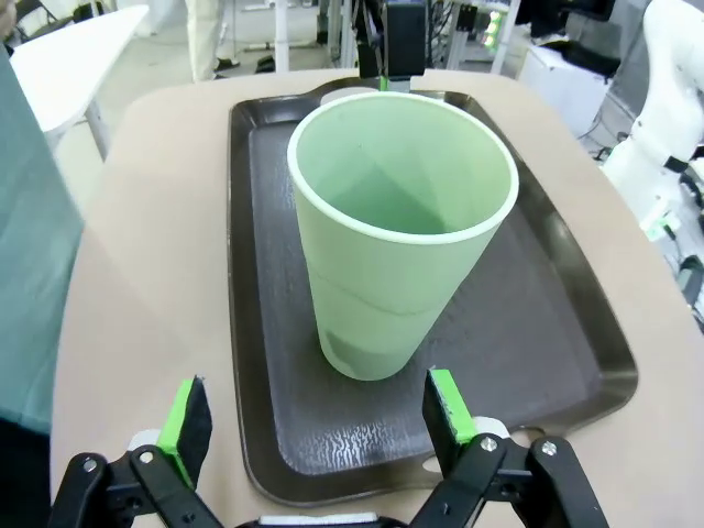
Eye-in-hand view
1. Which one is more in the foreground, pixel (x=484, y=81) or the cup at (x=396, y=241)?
Going with the cup at (x=396, y=241).
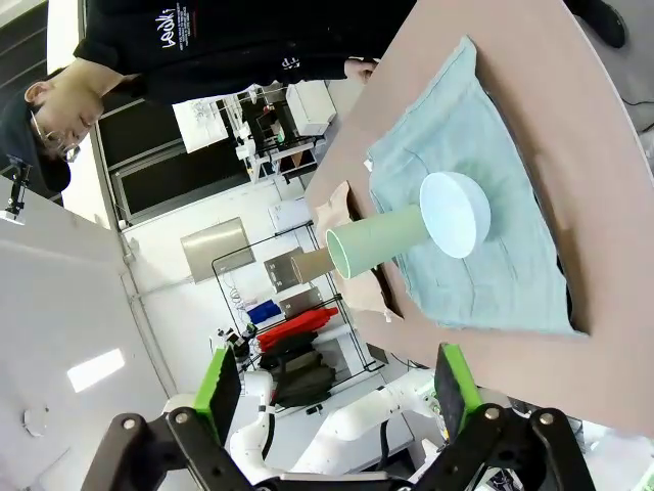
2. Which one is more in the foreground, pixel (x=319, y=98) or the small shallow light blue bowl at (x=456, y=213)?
Going with the small shallow light blue bowl at (x=456, y=213).
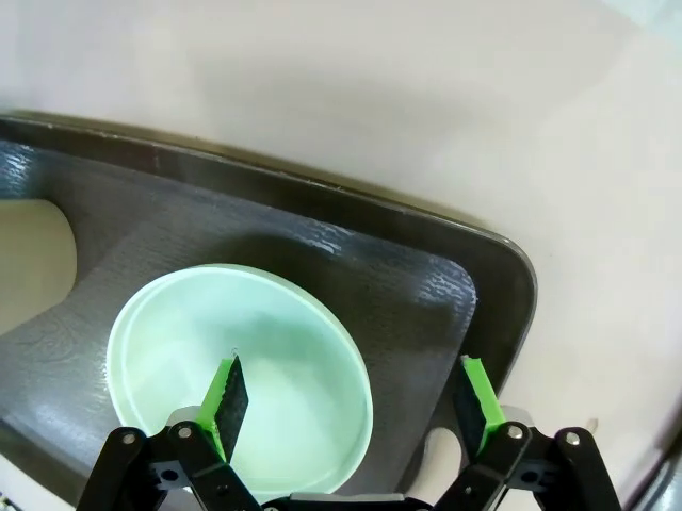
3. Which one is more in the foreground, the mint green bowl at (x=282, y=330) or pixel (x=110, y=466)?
Going with pixel (x=110, y=466).
